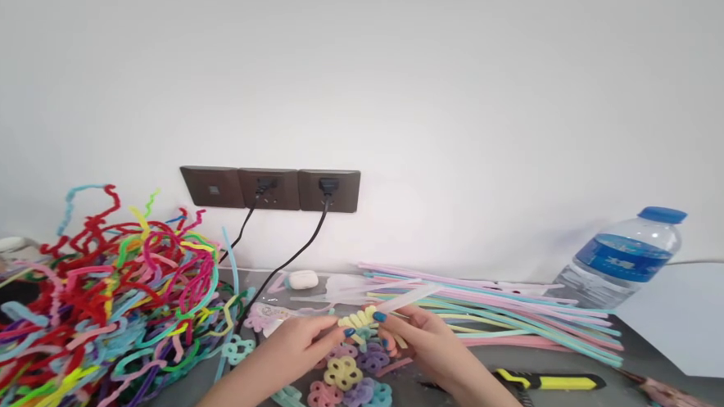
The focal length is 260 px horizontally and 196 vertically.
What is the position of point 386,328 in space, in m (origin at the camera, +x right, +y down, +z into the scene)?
(0.026, 0.177, 0.265)

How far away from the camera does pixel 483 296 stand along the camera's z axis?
382mm

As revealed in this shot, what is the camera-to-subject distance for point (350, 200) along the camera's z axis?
0.366 meters

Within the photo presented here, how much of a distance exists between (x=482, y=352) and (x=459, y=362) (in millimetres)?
135

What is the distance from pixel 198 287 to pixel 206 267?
0.034 metres

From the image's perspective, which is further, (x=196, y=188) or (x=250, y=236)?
(x=250, y=236)

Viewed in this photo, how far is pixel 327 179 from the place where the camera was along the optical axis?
0.351 m

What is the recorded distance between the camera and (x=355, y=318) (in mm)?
278

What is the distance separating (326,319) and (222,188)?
0.901 ft

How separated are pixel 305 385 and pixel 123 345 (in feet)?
0.694

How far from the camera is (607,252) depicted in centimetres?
36.1

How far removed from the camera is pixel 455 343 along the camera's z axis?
0.843 ft

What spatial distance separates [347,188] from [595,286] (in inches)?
14.96

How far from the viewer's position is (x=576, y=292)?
0.404 m

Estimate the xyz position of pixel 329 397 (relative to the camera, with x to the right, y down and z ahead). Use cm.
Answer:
(-3.5, 28.4, 25.2)

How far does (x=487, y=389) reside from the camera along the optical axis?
22.7 cm

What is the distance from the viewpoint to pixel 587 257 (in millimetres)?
383

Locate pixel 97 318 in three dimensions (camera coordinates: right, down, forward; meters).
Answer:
(-0.255, 0.147, 0.195)

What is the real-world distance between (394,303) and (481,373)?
105 mm
